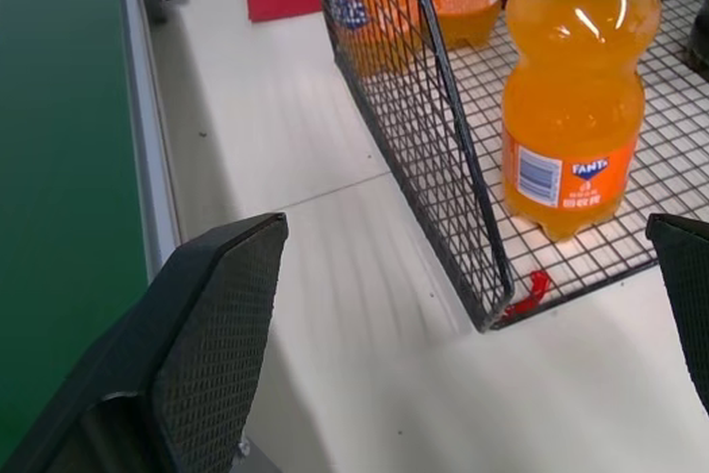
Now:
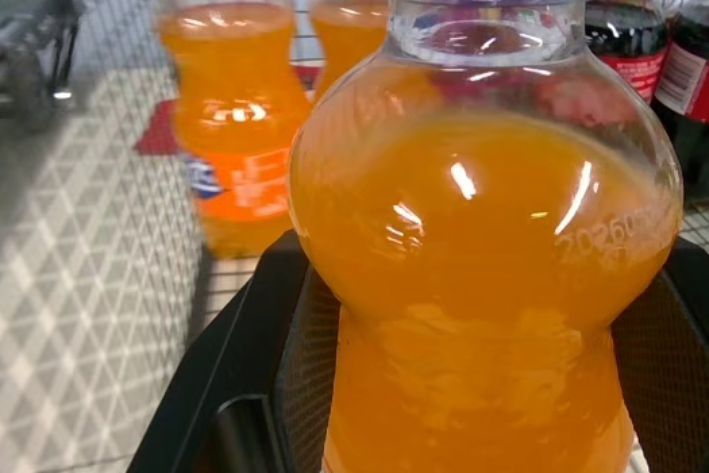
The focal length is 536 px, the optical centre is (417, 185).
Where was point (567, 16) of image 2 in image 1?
moved
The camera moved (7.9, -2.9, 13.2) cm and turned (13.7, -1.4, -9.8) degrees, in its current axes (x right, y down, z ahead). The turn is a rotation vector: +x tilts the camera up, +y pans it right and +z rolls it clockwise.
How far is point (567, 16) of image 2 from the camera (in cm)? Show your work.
In image 1: it moved, so can't triangulate
Depth by eye ≈ 6.8 cm
